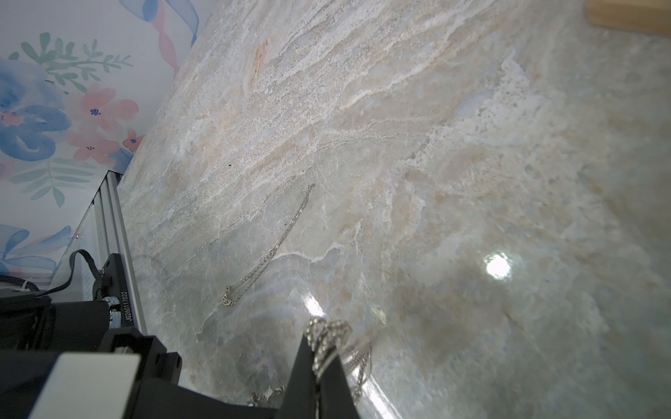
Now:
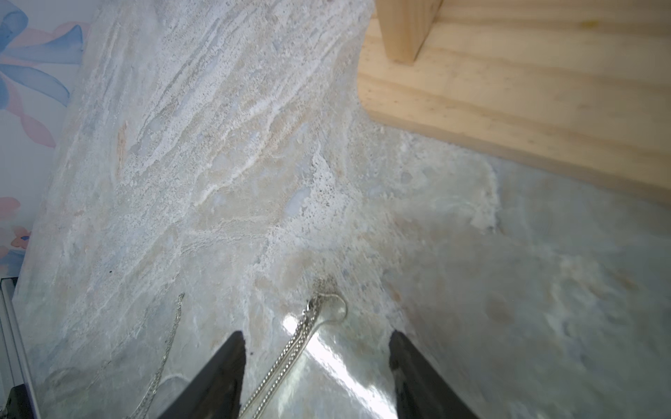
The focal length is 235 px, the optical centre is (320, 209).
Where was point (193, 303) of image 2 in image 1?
[323, 193]
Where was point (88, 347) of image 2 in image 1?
[194, 226]
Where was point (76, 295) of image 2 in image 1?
[188, 183]
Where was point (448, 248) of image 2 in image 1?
out of view
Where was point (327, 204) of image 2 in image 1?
[515, 105]
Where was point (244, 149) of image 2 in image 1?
[409, 59]
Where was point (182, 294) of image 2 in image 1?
[312, 185]
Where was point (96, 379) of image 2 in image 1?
[199, 253]
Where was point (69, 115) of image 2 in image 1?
[203, 35]
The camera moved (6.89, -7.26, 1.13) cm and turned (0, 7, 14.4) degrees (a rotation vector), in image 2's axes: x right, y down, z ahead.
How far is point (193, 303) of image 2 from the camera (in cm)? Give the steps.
In image 1: (323, 193)
Lens distortion: small
Corrected for the turn = (323, 193) rotated by (0, -7, -14.4) degrees = (290, 196)
Parallax in y = 196 - 303 = -107 px
Pixels from centre = 196 - 209 = -13 px
Depth = (focal length × move down - pixels from centre × move ahead) / parallax = (235 × (-7.26) - (-13) × 1.13) / (-107) = (-1706.1 - (-14.69)) / (-107) = -1691.41 / (-107) = 15.8 cm
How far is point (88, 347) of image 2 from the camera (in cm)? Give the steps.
In image 1: (194, 226)
Lens distortion: small, but non-square pixels can throw off triangulation
Estimated depth ≈ 23.5 cm
